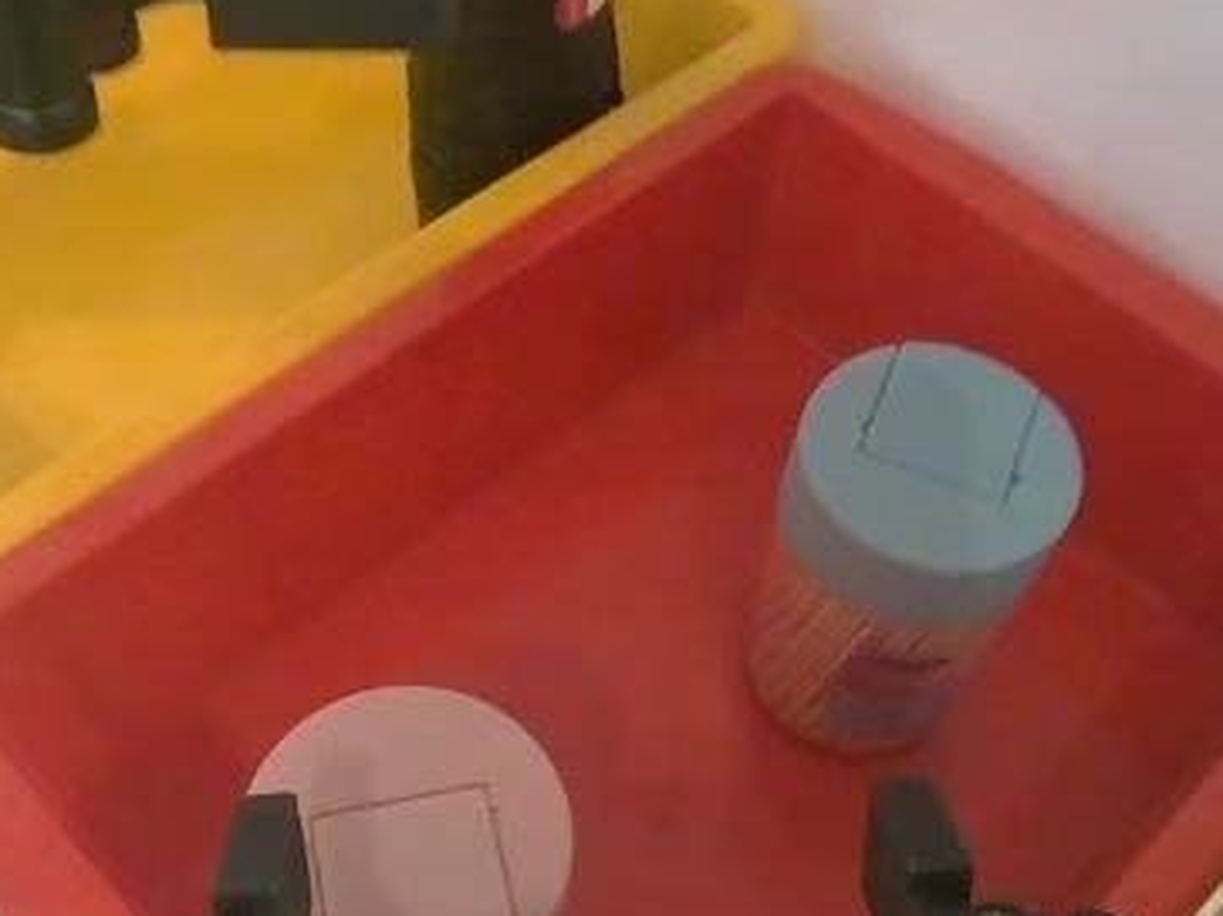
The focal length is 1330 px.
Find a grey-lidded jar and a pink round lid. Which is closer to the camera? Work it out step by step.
Grey-lidded jar: at (937, 468), depth ≈ 22.9 cm
Pink round lid: at (434, 799), depth ≈ 19.7 cm
Depths: 19.7 < 22.9
Answer: pink round lid
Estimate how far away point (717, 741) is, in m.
0.29
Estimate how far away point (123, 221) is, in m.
0.37
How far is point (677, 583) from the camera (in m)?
0.31
